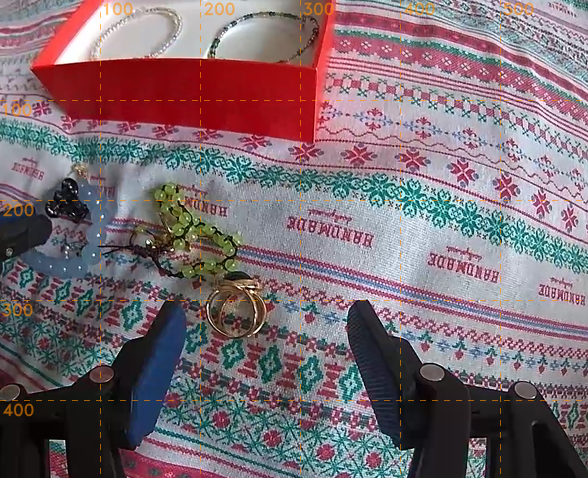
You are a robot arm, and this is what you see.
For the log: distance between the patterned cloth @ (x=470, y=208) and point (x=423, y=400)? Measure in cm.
13.2 cm

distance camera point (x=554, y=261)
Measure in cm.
16.5 cm

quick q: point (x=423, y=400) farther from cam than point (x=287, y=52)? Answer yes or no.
no

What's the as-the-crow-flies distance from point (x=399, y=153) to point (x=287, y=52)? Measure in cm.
8.4 cm

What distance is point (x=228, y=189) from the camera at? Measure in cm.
17.5 cm

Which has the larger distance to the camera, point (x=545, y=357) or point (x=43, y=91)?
point (x=43, y=91)

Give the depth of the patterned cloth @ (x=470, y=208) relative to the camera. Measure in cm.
17.0 cm

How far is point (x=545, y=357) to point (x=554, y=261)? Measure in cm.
5.9 cm

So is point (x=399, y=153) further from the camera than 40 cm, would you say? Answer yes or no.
no

